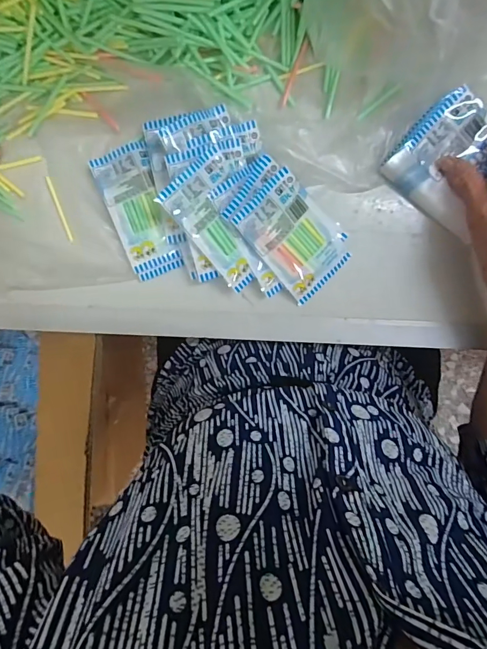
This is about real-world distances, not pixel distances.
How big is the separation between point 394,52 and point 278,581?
0.373m

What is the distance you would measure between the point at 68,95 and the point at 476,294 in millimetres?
400

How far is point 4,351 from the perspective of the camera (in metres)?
0.695

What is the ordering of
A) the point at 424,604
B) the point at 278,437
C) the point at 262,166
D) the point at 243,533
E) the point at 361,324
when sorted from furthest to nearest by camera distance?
the point at 361,324 > the point at 262,166 > the point at 278,437 > the point at 243,533 > the point at 424,604

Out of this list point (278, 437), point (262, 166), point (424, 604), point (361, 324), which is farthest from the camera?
point (361, 324)

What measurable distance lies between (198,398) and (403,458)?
210 millimetres

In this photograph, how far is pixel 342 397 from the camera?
0.354m

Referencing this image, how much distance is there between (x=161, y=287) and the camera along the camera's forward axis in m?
0.387

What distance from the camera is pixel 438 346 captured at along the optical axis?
388 mm

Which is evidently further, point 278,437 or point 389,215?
point 389,215

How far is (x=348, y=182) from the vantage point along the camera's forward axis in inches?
14.20

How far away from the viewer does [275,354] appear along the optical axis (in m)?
0.437

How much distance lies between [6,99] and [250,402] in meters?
0.344

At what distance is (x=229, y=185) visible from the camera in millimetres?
338

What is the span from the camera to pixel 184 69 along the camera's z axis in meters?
0.349

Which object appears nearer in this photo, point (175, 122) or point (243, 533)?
point (243, 533)

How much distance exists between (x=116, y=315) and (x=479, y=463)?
0.367 meters

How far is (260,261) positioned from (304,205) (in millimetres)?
60

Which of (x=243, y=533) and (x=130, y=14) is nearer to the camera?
(x=243, y=533)

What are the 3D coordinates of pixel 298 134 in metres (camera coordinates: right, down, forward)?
(0.046, -0.160, 0.347)

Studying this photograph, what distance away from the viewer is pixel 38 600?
0.740 feet

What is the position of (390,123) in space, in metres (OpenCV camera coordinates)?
(0.126, -0.172, 0.354)

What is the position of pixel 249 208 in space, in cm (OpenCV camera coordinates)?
(0.5, -9.3, 33.3)
